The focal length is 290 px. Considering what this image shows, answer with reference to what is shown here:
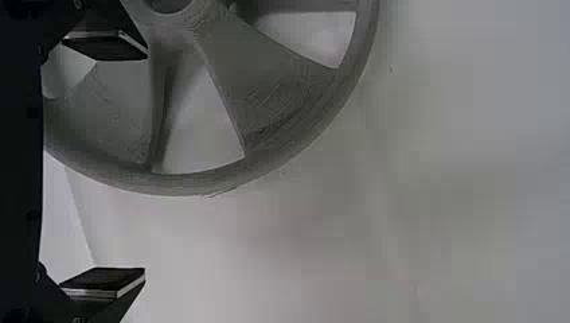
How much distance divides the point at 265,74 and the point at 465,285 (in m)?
0.23

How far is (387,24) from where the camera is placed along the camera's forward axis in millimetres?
237

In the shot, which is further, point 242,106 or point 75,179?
point 75,179

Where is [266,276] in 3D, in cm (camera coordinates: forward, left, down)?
(23.4, 1.6, 9.1)

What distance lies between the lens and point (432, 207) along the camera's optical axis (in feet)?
0.75

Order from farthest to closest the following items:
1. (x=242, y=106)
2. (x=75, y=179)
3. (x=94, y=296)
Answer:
(x=75, y=179) > (x=242, y=106) > (x=94, y=296)

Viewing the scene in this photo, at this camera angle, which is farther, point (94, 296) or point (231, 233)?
point (231, 233)

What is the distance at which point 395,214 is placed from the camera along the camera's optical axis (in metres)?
0.23

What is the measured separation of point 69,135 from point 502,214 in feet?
1.11

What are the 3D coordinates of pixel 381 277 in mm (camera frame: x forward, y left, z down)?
(229, -75, 90)

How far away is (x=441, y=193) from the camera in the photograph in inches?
9.00

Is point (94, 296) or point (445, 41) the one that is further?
point (445, 41)

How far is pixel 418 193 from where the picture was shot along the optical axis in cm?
23.0

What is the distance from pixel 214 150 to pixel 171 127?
0.138 feet

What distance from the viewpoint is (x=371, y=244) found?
0.756ft

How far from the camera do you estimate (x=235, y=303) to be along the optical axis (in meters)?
0.23

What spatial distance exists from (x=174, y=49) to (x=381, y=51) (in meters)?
0.17

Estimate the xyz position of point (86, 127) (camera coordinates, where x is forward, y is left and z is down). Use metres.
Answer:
(0.222, 0.154, -0.029)

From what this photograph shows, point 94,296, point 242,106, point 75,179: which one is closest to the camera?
point 94,296

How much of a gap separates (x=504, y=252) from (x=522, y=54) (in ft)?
0.52

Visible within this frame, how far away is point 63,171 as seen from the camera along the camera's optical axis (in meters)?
0.24

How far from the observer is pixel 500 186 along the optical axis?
226 mm

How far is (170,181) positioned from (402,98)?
18.9 cm
